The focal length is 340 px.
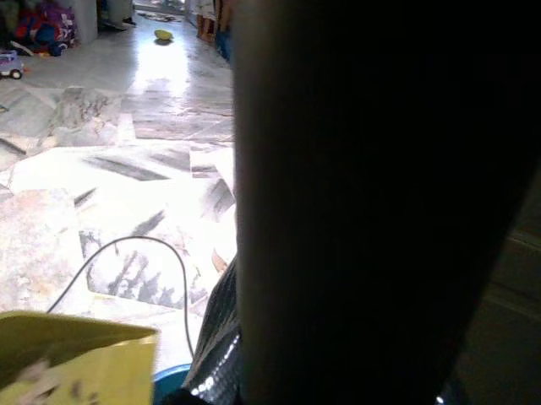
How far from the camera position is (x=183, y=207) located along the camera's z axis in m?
1.282

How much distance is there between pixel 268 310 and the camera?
67 millimetres

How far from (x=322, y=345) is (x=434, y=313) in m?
0.021

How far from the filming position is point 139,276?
1017mm

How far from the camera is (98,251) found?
1.060 metres

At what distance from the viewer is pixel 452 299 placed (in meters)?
0.063

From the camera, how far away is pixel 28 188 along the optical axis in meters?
1.225

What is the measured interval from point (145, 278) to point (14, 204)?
55.7cm

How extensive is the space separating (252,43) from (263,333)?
2.14 inches

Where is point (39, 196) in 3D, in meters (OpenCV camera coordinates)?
(-0.816, -0.021, 1.208)

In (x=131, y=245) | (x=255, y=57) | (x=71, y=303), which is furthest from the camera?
(x=131, y=245)

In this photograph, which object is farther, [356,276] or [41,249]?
[41,249]

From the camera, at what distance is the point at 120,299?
947mm

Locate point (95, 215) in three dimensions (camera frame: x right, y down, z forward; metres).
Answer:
(-0.602, 0.047, 1.176)

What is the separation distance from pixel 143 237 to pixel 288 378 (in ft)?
3.781

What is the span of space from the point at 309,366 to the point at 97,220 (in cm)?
124.5

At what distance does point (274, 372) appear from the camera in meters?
0.070

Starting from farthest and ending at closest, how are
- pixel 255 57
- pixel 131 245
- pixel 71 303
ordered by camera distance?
pixel 131 245 → pixel 71 303 → pixel 255 57

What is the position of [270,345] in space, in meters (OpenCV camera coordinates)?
(0.000, 0.029, 0.069)

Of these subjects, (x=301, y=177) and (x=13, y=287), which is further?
(x=13, y=287)

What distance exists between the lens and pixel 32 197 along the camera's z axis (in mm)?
1199

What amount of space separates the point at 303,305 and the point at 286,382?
19 mm
